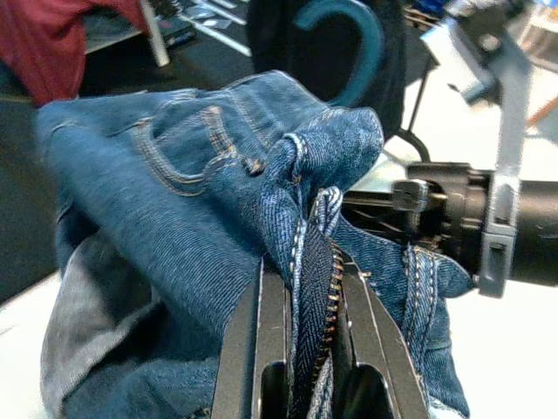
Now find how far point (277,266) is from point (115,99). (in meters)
around 0.176 m
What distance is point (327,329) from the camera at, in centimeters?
around 7.8 cm
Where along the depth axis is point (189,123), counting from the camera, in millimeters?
around 171 mm
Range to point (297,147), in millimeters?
around 101 mm
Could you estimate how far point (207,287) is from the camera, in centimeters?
around 11.3 cm
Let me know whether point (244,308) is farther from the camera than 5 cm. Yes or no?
yes
